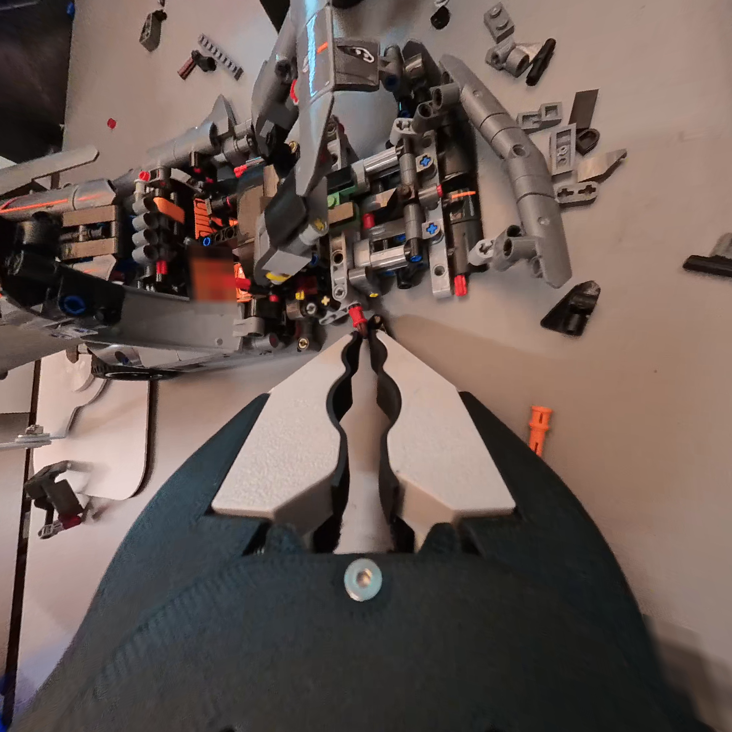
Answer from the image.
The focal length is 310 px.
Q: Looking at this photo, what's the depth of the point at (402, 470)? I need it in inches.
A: 2.8 inches
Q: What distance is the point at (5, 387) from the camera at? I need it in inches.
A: 13.2 inches
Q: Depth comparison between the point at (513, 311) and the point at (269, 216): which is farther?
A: The point at (513, 311)
